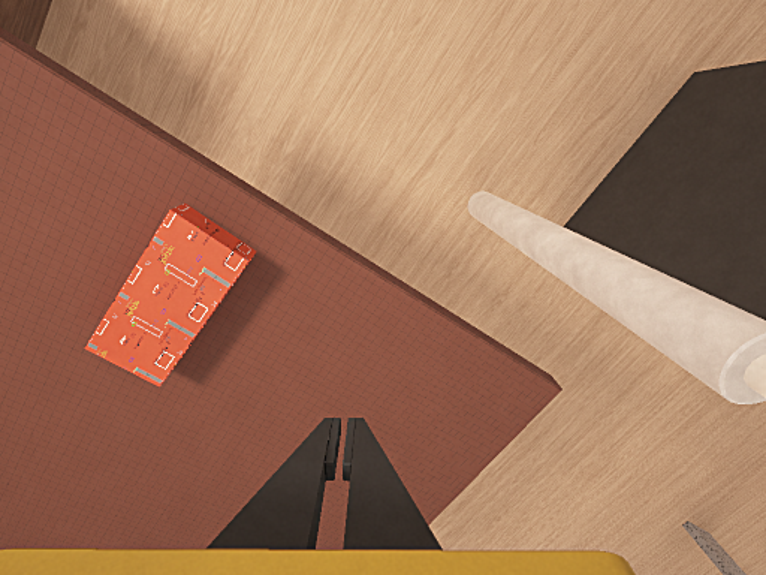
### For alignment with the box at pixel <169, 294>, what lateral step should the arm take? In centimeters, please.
left: 15.8

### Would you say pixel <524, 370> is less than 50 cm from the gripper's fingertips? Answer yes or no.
yes

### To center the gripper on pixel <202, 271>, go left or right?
left

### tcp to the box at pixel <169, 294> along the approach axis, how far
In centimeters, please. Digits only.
19.3

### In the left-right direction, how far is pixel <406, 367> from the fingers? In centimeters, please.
right: 3.7

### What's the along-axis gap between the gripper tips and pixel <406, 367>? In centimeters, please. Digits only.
24.1

